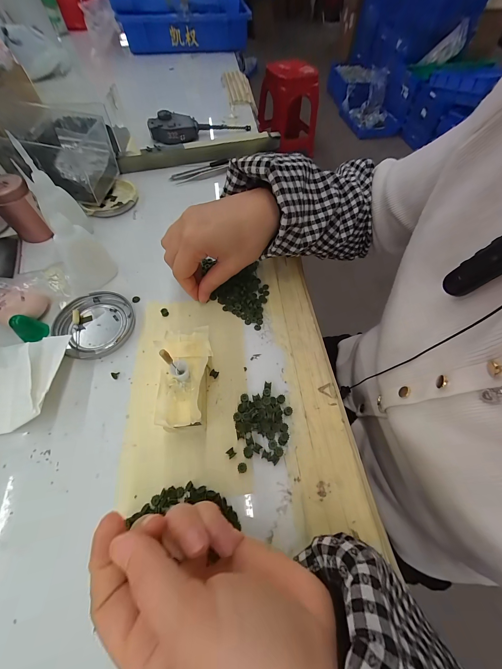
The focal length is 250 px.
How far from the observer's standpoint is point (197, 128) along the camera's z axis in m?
0.456

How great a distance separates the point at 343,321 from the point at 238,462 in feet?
3.395

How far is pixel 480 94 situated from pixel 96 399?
2.601 meters

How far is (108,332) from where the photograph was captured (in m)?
0.259

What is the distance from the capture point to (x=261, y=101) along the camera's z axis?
1737mm

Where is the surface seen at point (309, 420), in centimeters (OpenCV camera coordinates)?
(5.2, 7.8, 22.3)

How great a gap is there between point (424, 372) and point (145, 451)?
0.243m

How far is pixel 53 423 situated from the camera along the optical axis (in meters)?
0.215

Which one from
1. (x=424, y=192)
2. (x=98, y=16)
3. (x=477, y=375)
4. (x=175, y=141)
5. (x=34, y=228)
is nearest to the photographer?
(x=477, y=375)

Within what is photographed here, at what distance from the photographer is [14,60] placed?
0.408 metres

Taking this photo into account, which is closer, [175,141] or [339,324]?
[175,141]

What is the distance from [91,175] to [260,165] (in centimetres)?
27.4

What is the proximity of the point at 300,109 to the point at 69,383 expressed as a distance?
2.298 meters

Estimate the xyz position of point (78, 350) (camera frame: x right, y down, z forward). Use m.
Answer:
(-0.176, 0.016, 0.249)

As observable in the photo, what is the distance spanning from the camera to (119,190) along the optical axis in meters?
0.376

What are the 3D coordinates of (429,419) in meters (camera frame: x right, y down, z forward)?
(0.140, 0.067, 0.194)

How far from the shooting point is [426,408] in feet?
0.652

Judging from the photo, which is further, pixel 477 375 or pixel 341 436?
pixel 341 436

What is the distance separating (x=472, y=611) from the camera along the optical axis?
0.416 metres

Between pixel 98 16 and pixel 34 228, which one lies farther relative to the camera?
pixel 98 16

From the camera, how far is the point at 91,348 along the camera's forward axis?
25.0 centimetres

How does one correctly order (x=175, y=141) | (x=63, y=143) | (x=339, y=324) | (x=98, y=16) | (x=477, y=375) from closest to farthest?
(x=477, y=375) → (x=63, y=143) → (x=175, y=141) → (x=98, y=16) → (x=339, y=324)

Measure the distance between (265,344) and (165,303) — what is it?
0.125 meters
